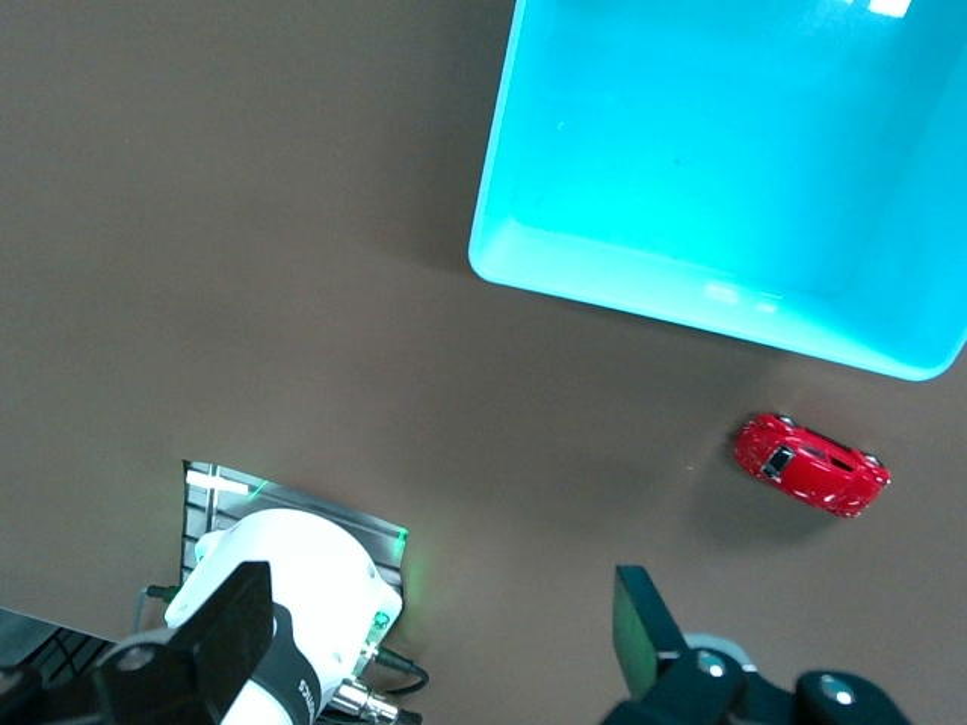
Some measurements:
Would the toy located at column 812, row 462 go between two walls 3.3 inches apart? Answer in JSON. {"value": true}
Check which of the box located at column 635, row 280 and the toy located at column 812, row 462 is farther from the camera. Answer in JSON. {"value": "toy"}
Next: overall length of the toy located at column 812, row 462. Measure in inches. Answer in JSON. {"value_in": 4.0}
